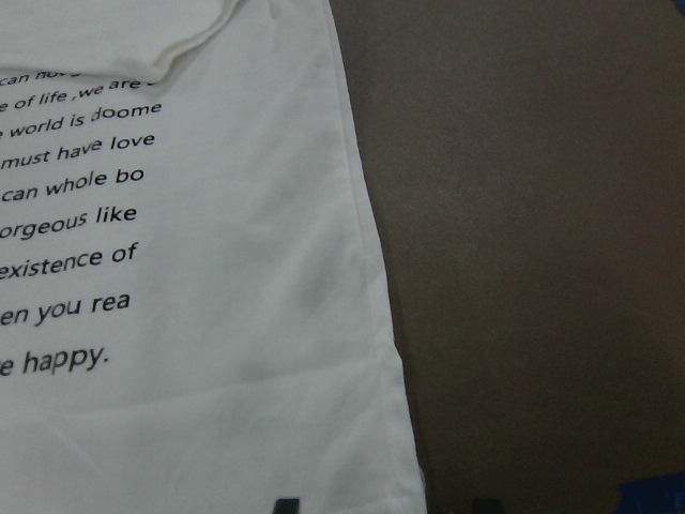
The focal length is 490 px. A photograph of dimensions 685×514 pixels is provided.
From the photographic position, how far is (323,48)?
257 millimetres

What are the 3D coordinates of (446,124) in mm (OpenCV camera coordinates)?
(48, -61, 231)

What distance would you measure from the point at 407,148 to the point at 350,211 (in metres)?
0.044

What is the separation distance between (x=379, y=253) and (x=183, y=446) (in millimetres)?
101

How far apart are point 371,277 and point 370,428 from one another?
0.186 ft

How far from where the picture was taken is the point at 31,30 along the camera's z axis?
1.015 ft

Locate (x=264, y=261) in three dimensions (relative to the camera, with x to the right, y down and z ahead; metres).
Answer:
(-0.033, 0.003, 0.205)

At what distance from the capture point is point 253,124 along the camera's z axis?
244 mm

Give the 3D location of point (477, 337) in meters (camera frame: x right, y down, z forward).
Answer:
(0.049, 0.030, 0.180)

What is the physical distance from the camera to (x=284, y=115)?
0.243m

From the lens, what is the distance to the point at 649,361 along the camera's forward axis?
168 millimetres

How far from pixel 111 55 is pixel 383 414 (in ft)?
0.826

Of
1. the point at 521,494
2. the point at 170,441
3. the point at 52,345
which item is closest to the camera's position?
the point at 521,494

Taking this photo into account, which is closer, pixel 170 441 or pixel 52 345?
pixel 170 441

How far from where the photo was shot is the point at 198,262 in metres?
0.209

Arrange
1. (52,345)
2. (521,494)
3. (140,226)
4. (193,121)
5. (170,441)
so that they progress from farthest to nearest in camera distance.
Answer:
(193,121)
(140,226)
(52,345)
(170,441)
(521,494)

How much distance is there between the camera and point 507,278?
18.9 centimetres

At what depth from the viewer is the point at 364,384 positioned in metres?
0.174

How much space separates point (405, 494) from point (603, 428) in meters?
0.068

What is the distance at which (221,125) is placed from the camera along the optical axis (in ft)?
0.812

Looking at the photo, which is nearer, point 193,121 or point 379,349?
point 379,349

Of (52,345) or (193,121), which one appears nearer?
(52,345)

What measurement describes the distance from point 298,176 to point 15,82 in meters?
0.196
